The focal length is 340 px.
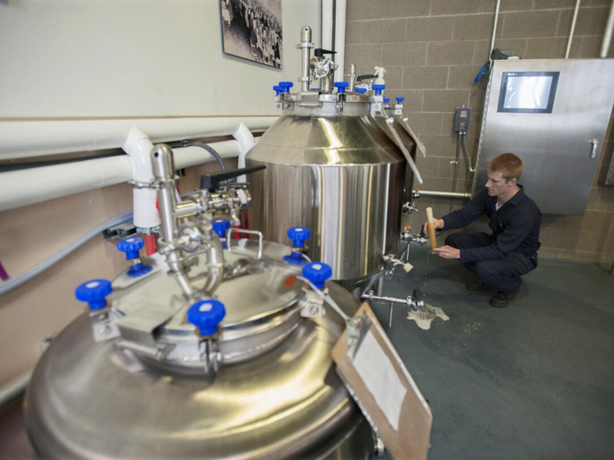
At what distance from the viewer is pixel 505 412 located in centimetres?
131

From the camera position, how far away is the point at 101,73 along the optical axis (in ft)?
3.06

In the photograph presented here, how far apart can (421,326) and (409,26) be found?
2.35m

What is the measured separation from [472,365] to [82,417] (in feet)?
5.23

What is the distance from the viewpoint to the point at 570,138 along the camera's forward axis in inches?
90.9

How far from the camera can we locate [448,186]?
2914 millimetres

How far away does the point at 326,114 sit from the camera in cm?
118

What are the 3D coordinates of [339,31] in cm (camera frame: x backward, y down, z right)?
(-265, -158, 26)

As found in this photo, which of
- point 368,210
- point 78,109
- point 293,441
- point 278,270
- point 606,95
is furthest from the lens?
point 606,95

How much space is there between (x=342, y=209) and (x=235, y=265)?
1.64ft

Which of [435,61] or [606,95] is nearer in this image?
[606,95]

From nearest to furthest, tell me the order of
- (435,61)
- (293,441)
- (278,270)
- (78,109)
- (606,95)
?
(293,441) → (278,270) → (78,109) → (606,95) → (435,61)

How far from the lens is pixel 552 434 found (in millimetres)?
1216

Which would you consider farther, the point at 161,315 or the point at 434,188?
the point at 434,188

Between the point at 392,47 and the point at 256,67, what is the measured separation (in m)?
1.53

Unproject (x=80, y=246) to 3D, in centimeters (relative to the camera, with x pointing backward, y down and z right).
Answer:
(-94, 4, -62)

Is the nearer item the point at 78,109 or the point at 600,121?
the point at 78,109

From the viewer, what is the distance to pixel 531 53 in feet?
8.22

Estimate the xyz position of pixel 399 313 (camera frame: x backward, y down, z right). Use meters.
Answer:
(-2.01, 0.50, 0.56)

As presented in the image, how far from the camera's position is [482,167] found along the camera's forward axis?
2.53 metres

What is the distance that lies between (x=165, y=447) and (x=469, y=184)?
2949 millimetres

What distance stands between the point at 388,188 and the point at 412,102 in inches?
79.3

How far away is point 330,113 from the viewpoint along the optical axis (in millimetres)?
1184
